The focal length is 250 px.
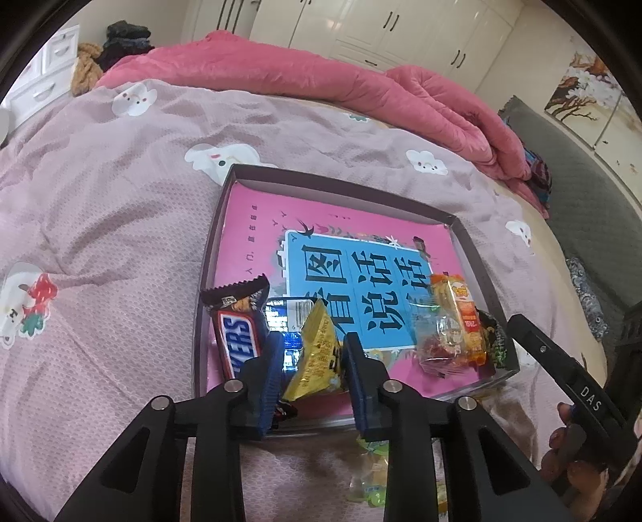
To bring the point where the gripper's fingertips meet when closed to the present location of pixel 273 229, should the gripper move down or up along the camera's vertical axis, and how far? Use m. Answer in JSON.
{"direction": "up", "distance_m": 0.077}

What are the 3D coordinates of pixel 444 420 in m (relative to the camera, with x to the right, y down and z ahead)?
(0.041, 0.046, 0.061)

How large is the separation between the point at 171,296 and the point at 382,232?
221 millimetres

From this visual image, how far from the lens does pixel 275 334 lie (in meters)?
0.11

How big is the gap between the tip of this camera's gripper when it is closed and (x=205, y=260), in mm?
89

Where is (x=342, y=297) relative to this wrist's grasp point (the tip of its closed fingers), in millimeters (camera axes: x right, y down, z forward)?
(23, -16, 75)

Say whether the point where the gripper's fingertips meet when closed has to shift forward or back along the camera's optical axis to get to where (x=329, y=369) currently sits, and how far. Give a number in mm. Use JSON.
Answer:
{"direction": "back", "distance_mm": 25}

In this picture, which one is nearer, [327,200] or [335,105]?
[327,200]

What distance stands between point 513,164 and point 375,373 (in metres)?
1.21

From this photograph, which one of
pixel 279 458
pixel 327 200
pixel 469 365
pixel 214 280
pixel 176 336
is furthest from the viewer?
pixel 327 200

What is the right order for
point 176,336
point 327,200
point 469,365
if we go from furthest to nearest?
point 327,200, point 469,365, point 176,336

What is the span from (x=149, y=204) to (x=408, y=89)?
93.3 centimetres

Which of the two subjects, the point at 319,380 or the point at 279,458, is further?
the point at 279,458

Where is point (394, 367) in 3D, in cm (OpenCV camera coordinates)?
(6.3, 7.4, 18.3)

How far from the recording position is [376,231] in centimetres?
26.7

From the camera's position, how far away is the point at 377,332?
0.20 meters

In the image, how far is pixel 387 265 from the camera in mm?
243

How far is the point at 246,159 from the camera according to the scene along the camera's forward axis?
268 millimetres

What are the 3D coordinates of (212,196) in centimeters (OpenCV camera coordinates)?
(-9.5, -7.3, 20.7)

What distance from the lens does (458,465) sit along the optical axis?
0.151 ft

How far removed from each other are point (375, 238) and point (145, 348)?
0.23 metres

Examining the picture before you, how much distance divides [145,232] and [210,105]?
0.808 feet

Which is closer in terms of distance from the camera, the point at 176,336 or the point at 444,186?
the point at 176,336

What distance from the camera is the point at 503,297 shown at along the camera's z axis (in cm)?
28.4

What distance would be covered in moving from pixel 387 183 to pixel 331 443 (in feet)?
1.04

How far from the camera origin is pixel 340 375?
4.20 inches

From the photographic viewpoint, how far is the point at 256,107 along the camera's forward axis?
329mm
